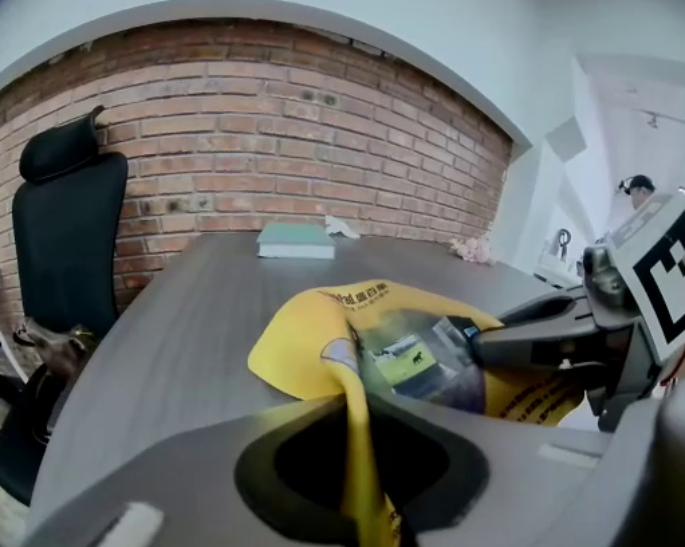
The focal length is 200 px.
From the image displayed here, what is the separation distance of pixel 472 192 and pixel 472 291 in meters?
0.792

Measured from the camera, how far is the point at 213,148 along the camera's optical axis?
0.501 meters

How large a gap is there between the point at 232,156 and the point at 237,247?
30.0cm

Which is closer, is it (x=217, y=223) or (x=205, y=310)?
(x=205, y=310)

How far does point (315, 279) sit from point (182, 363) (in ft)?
0.756

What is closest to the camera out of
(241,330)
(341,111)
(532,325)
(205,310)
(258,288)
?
(532,325)

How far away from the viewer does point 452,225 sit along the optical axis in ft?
3.071

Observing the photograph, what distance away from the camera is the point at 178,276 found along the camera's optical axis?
0.969ft

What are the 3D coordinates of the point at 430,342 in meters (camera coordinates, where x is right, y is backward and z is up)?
(0.080, -0.166, -0.062)

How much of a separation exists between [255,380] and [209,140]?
2.182ft

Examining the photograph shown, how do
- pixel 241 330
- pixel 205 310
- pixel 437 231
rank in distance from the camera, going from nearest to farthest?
pixel 241 330, pixel 205 310, pixel 437 231

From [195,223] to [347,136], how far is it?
1.830 ft

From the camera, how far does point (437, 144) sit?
2.427 ft

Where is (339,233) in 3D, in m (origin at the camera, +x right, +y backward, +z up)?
(-0.010, -0.727, 0.143)

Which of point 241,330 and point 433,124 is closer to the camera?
point 241,330

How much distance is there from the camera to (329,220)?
698mm

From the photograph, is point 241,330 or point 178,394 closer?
point 178,394

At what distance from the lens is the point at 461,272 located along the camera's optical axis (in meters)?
0.511

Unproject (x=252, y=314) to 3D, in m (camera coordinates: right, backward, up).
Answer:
(-0.107, -0.229, -0.047)

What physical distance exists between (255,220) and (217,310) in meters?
0.470

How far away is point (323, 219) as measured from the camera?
0.705 m

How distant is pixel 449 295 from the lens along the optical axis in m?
0.352

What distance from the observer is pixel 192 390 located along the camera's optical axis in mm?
123
